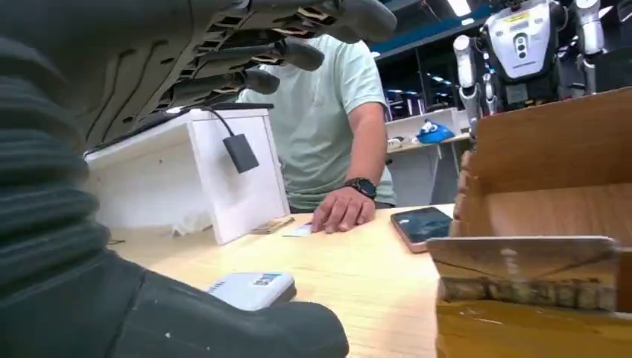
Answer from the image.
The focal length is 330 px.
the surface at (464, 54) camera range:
1.92 m
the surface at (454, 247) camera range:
0.12 m
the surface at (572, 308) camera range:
0.11 m
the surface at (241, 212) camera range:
0.62 m
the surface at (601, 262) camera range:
0.10 m
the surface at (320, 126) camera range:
0.91 m
